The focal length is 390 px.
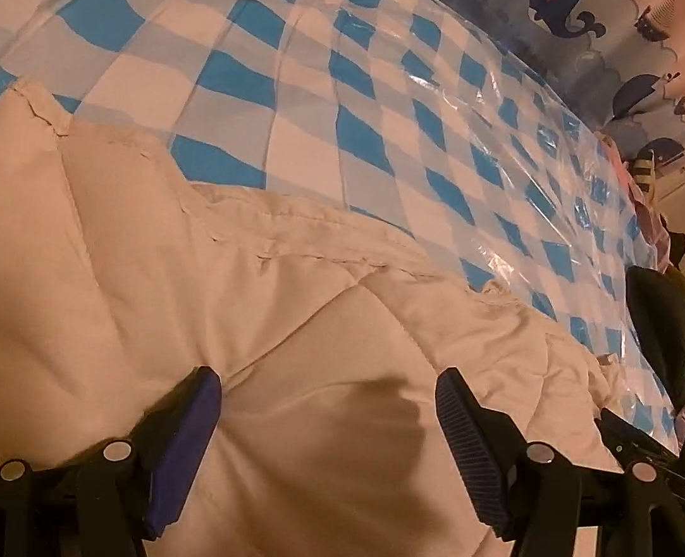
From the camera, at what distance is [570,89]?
0.88 meters

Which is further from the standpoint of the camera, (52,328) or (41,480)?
(52,328)

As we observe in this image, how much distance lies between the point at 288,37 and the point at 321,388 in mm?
313

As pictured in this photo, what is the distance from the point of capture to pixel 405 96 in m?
0.40

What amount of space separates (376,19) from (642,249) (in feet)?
2.99

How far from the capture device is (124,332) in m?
0.10

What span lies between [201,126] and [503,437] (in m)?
0.20

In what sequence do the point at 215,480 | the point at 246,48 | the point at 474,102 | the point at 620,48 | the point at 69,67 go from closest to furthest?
the point at 215,480, the point at 69,67, the point at 246,48, the point at 474,102, the point at 620,48

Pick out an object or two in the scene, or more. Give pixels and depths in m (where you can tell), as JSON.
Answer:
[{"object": "blue-and-white checked cover", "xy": [265, 52], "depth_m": 0.272}, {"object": "cream quilted garment", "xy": [138, 274]}]

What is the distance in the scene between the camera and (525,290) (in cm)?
34.9

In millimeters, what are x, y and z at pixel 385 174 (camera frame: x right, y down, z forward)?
(33, -78, 286)

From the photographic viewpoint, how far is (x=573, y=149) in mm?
703

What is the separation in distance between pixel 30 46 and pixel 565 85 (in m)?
1.18

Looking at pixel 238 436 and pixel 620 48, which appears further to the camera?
pixel 620 48

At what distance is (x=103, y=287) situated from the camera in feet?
0.34

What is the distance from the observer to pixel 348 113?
30.1 cm

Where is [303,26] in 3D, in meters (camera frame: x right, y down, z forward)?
(-0.036, -0.251, 0.330)

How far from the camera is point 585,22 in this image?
28.06 inches
